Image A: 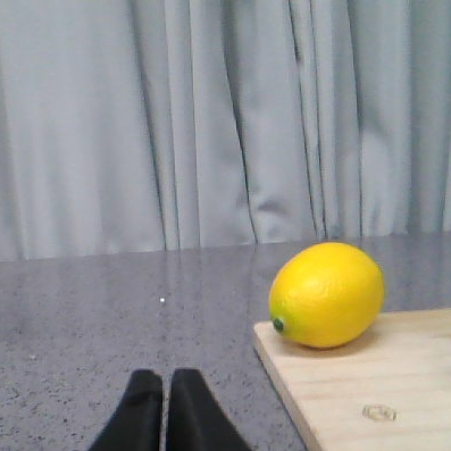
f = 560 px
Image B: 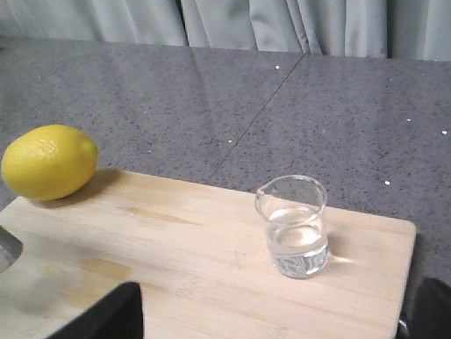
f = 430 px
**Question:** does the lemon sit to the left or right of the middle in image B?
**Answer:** Left

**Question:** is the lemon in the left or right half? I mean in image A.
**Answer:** Right

